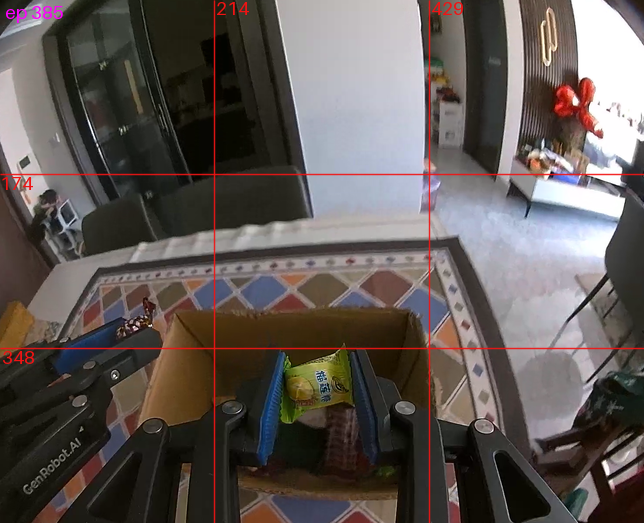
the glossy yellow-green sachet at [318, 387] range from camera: 0.110 m.
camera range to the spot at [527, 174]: 1.570 m.
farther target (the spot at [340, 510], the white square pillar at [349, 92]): The white square pillar at [349, 92].
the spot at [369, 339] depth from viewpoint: 0.246 m.
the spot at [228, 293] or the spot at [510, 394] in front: The spot at [510, 394].
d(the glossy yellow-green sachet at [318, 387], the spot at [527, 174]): 2.298 m.
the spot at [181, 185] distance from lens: 1.454 m.
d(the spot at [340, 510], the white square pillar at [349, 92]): 1.322 m.
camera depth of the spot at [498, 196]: 1.997 m.
